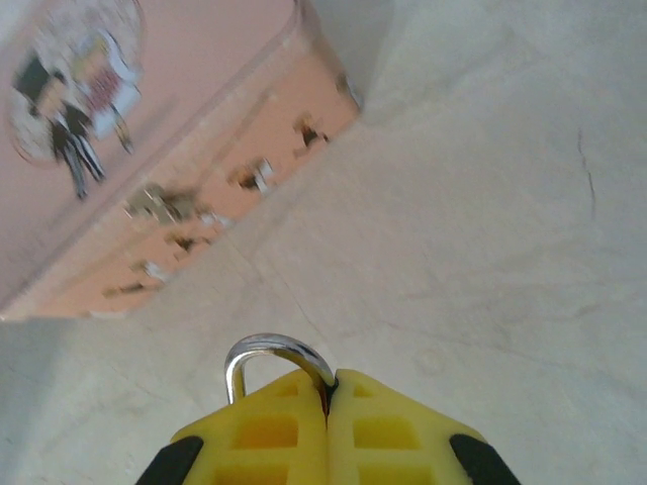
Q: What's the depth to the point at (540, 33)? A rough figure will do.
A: 21cm
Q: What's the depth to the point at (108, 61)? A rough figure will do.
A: 22cm
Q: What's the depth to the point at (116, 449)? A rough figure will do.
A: 28cm
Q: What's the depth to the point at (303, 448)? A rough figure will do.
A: 6cm
